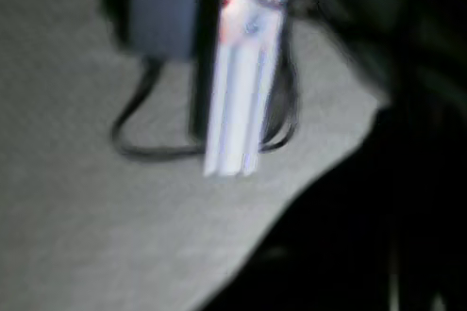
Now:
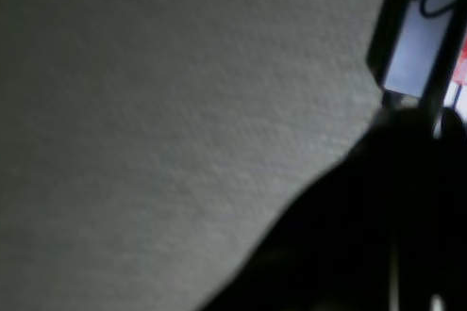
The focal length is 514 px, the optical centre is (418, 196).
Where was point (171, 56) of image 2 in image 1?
out of view
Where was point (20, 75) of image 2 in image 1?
out of view
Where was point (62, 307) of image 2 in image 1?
out of view
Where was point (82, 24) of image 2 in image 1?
out of view
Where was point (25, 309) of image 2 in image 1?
out of view
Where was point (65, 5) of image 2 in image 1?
out of view
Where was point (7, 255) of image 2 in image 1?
out of view
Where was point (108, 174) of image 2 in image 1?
out of view
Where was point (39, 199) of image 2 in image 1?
out of view
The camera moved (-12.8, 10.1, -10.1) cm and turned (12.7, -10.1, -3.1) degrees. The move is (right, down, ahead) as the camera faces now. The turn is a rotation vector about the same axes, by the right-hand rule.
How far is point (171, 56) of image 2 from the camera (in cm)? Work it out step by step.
Match in image 1: out of view, so can't triangulate
Estimated depth ≈ 71.5 cm
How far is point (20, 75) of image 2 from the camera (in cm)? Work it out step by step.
Match in image 1: out of view, so can't triangulate
Estimated depth ≈ 68.9 cm
